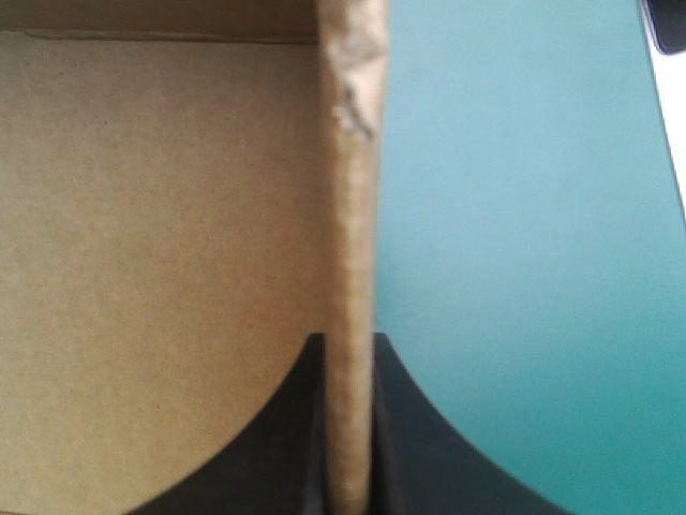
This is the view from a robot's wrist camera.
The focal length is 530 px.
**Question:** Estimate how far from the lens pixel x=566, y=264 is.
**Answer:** The camera is separated from pixel x=566, y=264 by 27.7 cm.

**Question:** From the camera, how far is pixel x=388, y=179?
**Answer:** The scene depth at pixel x=388, y=179 is 27.3 cm.

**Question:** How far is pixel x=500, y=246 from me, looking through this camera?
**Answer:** From the lens, pixel x=500, y=246 is about 27.5 cm away.

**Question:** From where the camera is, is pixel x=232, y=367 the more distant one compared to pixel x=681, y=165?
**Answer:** Nope.

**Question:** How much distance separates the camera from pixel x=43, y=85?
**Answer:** Pixel x=43, y=85 sits 15.4 cm from the camera.

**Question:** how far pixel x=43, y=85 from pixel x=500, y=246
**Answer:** The distance of pixel x=43, y=85 from pixel x=500, y=246 is about 21.3 cm.

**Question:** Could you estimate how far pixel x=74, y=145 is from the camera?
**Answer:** The distance from the camera to pixel x=74, y=145 comes out to 15.7 cm.

